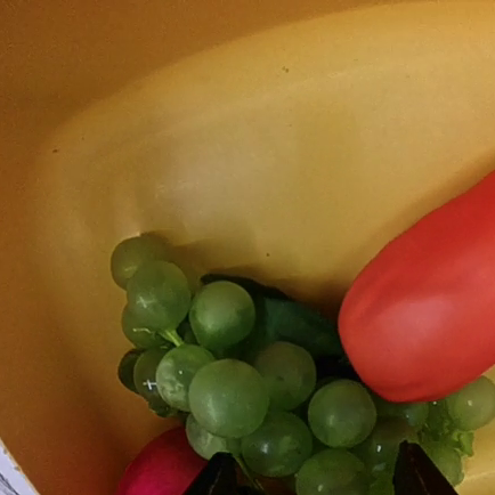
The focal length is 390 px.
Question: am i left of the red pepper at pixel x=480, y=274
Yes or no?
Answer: Yes

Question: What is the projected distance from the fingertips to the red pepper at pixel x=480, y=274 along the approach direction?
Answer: 0.4 in

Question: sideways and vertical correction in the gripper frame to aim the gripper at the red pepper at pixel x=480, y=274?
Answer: Right by 1.4 in / up by 2.0 in

